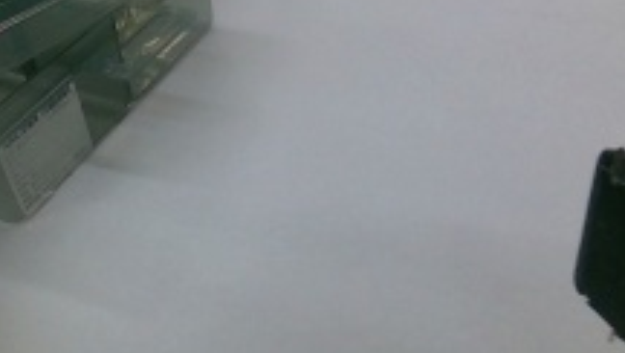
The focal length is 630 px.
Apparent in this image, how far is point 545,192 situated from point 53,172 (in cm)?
14.7

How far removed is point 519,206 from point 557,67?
7.3 cm

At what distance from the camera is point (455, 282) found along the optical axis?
172mm

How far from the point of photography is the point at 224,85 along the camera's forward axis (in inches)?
9.25

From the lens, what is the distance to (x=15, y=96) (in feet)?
0.547

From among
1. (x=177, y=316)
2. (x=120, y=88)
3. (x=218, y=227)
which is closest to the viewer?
(x=177, y=316)

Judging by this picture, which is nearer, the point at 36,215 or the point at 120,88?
the point at 36,215

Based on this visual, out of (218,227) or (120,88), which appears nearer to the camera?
(218,227)

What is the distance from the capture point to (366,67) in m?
0.241

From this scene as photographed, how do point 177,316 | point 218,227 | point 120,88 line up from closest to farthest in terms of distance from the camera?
point 177,316 < point 218,227 < point 120,88

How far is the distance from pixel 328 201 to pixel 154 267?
0.180 ft

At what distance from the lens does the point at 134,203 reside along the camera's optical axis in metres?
0.191

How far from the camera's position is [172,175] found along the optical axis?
20.0cm

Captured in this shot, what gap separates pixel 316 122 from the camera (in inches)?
8.60

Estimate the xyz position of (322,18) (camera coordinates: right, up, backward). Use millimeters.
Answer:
(4, 67, -267)

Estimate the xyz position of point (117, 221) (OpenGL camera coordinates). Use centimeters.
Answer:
(-5.9, -1.4, -18.6)

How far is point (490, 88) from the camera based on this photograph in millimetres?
231

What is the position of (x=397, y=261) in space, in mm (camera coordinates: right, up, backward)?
(22, -22, -177)

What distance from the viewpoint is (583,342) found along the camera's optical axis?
0.160 metres

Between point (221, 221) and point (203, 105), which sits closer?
point (221, 221)

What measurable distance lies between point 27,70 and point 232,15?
0.377 ft

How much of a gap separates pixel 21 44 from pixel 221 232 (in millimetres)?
79
